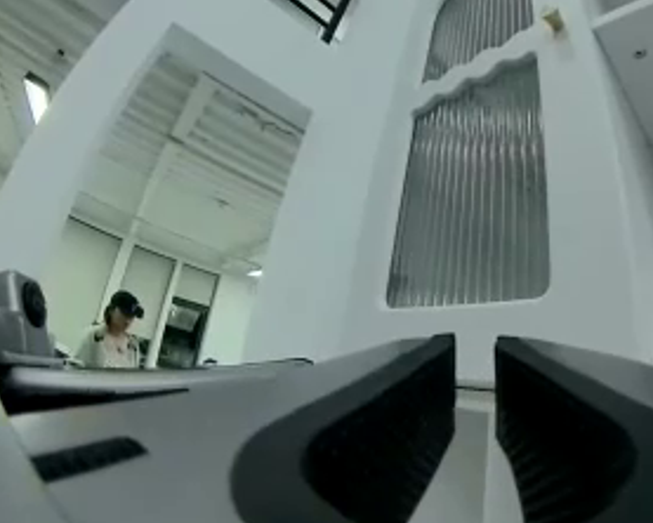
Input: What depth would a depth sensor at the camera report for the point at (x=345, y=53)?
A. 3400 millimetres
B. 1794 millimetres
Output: B.
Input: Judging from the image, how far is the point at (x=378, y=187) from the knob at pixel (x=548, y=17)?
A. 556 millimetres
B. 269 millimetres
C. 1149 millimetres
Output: B.
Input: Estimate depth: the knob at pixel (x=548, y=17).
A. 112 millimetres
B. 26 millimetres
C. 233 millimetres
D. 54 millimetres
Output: C.
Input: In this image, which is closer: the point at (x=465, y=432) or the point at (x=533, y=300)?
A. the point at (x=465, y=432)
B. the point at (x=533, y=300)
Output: B.
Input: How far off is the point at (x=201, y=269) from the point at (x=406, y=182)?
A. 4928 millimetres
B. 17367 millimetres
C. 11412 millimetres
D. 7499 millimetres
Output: D.
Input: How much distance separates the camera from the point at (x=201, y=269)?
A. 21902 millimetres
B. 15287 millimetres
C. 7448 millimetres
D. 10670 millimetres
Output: C.
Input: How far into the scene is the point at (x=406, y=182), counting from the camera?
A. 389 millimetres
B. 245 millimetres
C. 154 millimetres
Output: A.
